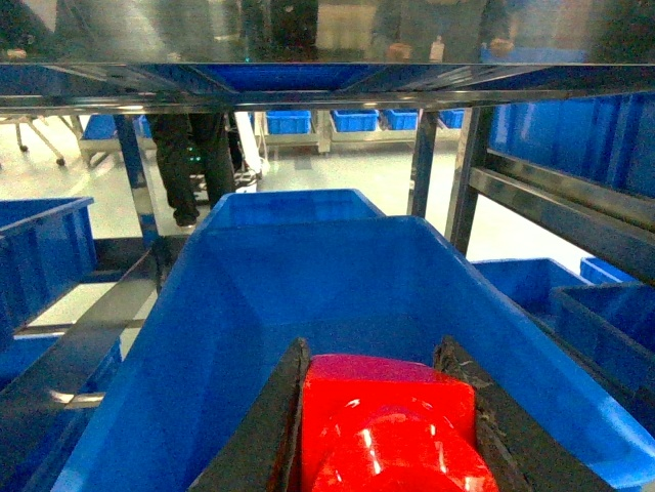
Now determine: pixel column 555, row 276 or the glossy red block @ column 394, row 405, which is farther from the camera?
Pixel column 555, row 276
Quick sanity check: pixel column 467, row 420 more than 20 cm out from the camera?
No
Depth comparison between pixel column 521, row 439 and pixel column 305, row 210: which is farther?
Pixel column 305, row 210
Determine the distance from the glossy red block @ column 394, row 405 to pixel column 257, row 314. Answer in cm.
Around 56.7 cm
